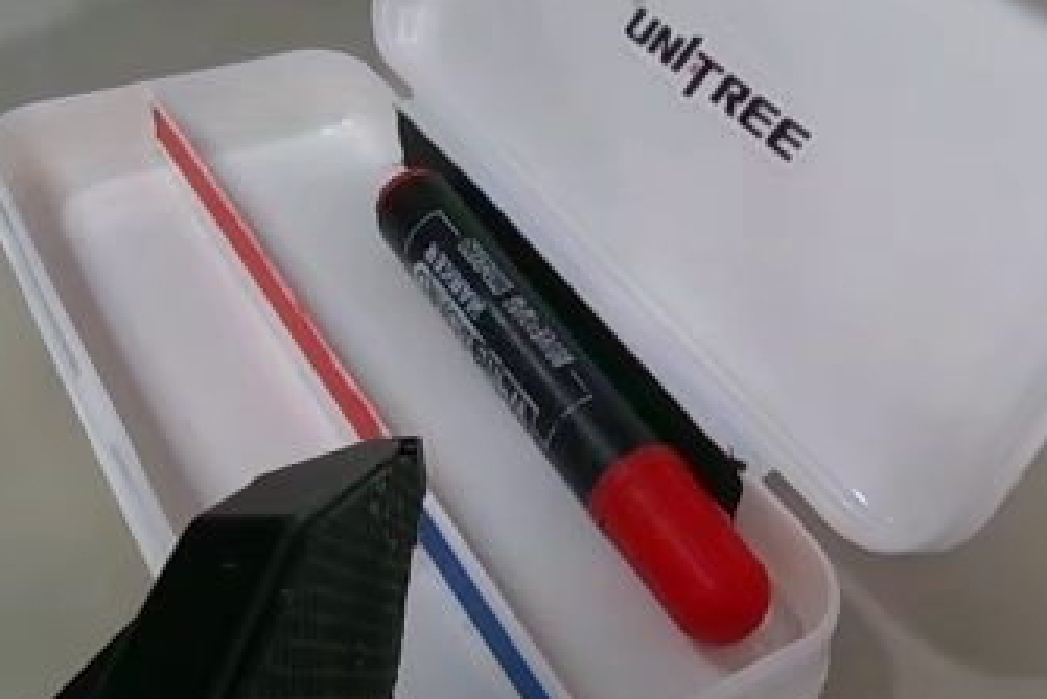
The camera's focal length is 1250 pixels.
**Question:** From this photo, how wide is the marker at pixel (641, 490)?
**Answer:** 1.5 cm

